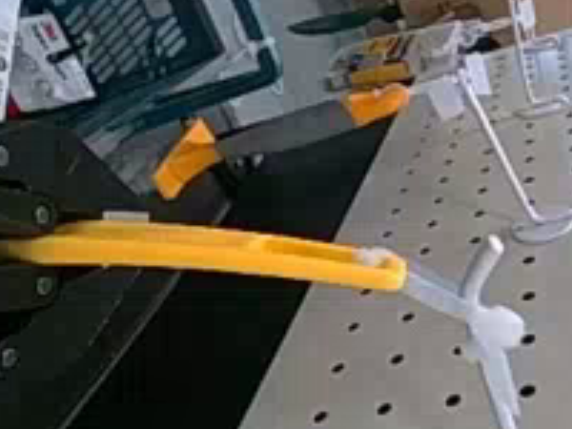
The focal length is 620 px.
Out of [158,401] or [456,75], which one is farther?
[158,401]

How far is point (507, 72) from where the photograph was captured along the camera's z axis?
55.4 cm

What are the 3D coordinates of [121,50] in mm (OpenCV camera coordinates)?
(-145, -149, 604)

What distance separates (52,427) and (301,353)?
0.300 metres

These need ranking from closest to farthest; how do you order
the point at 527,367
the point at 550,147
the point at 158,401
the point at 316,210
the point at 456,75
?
1. the point at 527,367
2. the point at 456,75
3. the point at 550,147
4. the point at 158,401
5. the point at 316,210

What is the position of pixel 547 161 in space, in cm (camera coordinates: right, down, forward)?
(16.3, -3.4, 36.8)

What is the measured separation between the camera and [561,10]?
3186 mm

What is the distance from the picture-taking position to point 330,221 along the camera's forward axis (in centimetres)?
60.5

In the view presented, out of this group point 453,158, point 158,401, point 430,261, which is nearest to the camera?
point 430,261

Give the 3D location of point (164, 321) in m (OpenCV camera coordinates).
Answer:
(-0.111, 0.101, 0.608)

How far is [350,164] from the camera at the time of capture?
0.724 metres

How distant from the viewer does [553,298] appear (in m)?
0.254

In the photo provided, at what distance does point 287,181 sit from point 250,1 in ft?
1.243

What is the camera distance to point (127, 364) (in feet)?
1.869

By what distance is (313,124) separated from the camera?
31.8cm

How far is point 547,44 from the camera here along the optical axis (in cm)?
58.5

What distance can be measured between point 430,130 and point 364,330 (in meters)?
0.254

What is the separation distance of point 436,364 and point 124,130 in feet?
0.887

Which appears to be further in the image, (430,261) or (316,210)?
(316,210)

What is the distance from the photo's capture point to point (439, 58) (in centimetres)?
42.9

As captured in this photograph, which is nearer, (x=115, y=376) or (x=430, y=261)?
(x=430, y=261)

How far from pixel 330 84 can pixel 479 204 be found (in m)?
0.162

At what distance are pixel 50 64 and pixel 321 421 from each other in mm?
433
